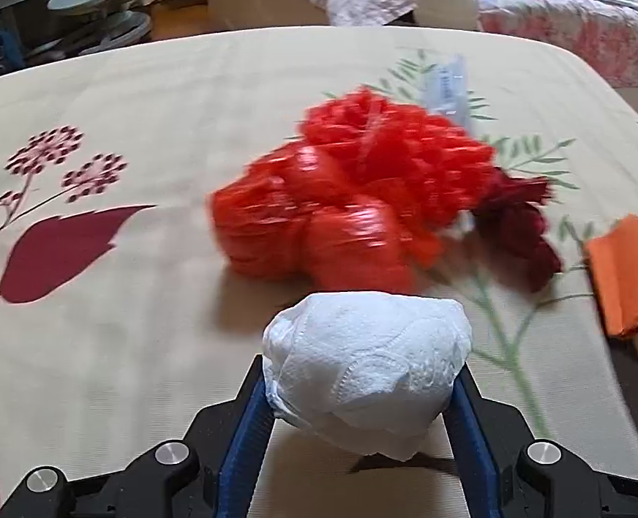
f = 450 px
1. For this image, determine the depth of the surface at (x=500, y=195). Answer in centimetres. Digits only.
16.9
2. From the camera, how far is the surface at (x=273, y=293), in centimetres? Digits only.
17.1
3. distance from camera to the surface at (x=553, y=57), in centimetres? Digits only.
35.1
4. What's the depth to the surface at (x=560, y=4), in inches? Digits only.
24.4
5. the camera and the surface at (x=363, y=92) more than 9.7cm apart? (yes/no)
Yes
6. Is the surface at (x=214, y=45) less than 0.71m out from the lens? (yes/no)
Yes
